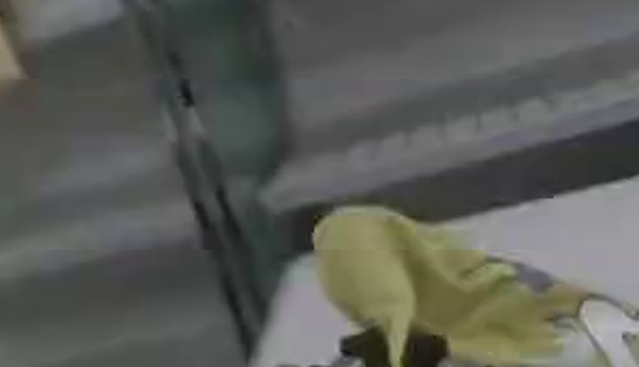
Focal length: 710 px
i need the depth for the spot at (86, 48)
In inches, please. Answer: Looks like 57.8 in.
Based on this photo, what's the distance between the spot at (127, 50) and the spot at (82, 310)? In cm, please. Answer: Approximately 60.5 cm.
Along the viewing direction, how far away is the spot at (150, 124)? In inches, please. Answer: Its depth is about 58.8 in.
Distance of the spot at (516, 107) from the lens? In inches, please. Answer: 45.0 in from the camera.
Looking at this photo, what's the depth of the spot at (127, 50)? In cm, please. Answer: 145.2 cm.
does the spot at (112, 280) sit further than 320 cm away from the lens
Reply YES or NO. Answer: NO.
